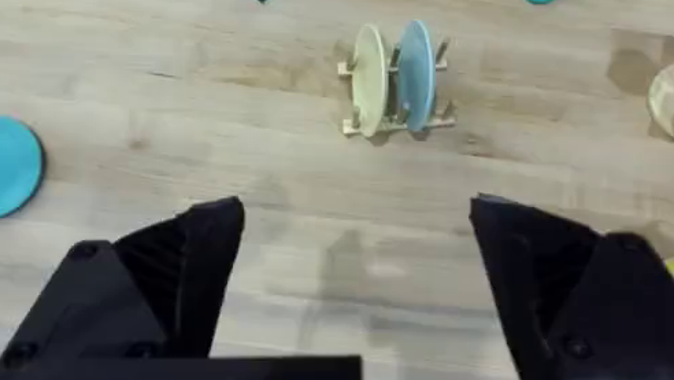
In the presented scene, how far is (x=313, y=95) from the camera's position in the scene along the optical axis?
1.887ft

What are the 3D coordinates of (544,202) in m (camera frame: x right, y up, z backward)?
(0.236, -0.014, -0.563)

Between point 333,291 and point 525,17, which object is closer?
point 333,291

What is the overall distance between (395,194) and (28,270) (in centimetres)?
40.1

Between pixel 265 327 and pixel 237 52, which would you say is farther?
pixel 237 52

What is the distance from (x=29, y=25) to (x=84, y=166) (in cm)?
18.1

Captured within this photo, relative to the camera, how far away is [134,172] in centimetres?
56.1

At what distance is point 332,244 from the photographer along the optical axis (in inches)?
21.77

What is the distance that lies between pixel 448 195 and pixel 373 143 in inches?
4.07

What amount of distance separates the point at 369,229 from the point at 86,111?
1.124ft

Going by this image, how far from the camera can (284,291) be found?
0.546m

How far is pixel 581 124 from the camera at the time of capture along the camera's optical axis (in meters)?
0.575

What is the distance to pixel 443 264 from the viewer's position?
55.2cm

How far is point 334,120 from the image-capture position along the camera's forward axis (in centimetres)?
57.2

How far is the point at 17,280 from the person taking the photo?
1.784ft

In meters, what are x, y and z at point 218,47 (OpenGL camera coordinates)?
(-0.137, 0.166, -0.581)

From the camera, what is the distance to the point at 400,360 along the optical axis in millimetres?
538

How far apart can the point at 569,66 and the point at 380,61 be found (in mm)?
267

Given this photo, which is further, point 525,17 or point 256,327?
point 525,17

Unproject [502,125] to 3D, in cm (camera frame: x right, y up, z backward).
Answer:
(19.2, 7.5, -57.3)

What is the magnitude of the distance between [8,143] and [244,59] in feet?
0.888
